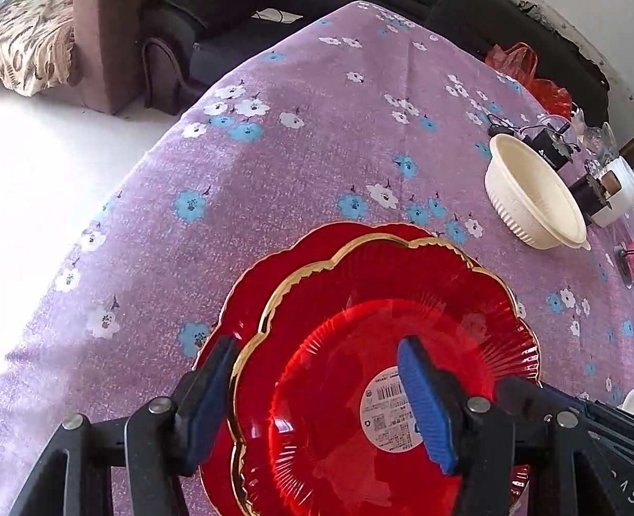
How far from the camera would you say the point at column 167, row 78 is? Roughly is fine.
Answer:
Approximately 40 inches
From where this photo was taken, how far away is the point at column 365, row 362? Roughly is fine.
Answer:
Approximately 6 inches
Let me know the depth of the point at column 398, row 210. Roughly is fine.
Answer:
Approximately 10 inches
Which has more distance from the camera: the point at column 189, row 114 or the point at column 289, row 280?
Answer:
The point at column 189, row 114
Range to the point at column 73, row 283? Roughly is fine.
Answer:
Approximately 6 inches
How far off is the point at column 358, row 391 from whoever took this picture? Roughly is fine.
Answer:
Approximately 5 inches
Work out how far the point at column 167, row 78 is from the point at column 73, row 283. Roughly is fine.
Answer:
Approximately 48 inches
